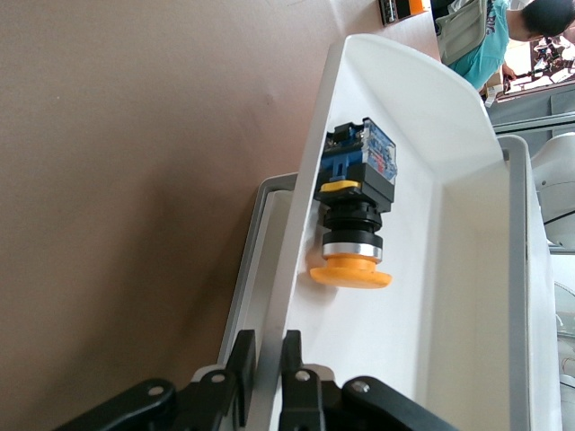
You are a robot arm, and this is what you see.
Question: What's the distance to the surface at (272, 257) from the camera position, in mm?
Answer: approximately 415 mm

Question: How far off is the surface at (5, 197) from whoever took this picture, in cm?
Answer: approximately 23.8 cm

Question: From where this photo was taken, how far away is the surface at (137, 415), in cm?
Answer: approximately 9.9 cm

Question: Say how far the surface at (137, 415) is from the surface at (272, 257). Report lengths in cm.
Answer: approximately 31.7 cm

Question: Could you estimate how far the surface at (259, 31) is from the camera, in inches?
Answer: approximately 18.1 in

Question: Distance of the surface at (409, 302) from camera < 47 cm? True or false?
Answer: true

